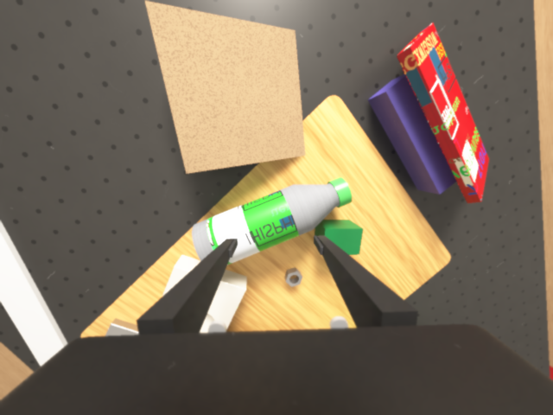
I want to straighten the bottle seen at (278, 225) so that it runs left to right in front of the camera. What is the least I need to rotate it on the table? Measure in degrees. around 21 degrees
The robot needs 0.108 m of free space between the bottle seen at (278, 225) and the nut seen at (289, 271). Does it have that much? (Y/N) N
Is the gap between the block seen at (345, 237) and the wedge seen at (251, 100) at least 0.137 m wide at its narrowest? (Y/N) N
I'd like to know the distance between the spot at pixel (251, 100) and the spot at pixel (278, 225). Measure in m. around 0.118 m
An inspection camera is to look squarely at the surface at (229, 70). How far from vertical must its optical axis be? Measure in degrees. around 23 degrees
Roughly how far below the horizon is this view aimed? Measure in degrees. around 74 degrees
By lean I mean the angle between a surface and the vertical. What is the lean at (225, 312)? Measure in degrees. around 90 degrees
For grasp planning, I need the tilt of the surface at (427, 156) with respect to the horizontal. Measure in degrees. around 0 degrees
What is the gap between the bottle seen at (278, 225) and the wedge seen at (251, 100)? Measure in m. around 0.029 m
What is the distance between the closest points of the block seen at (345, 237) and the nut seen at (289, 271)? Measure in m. around 0.039 m
